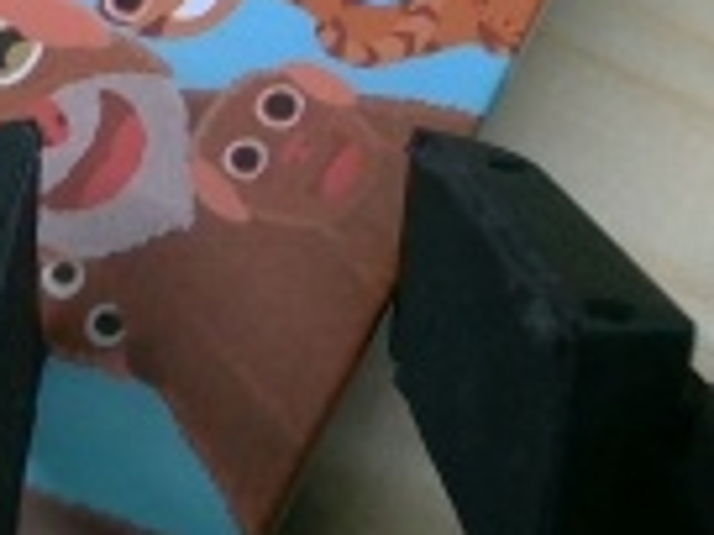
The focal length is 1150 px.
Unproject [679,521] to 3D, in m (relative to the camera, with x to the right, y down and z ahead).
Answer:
(0.018, 0.014, 0.072)

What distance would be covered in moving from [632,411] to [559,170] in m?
0.082

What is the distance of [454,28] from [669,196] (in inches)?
1.62

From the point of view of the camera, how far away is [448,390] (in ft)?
0.290

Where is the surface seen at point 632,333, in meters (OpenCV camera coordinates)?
(0.015, 0.003, 0.071)

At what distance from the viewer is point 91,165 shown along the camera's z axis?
0.115 metres

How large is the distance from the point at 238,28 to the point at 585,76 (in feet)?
0.178

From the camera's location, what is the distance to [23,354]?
80mm

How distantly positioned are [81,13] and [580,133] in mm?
67

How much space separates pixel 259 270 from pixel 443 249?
0.029 m

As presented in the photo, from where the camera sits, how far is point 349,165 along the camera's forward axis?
117mm

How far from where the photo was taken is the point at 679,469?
0.072 m

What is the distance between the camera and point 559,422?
7.3 cm

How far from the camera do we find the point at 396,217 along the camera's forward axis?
0.115 metres

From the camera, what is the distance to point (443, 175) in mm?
88

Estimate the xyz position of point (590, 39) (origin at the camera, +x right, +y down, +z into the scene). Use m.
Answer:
(0.030, -0.031, 0.159)

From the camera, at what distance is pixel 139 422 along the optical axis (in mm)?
106
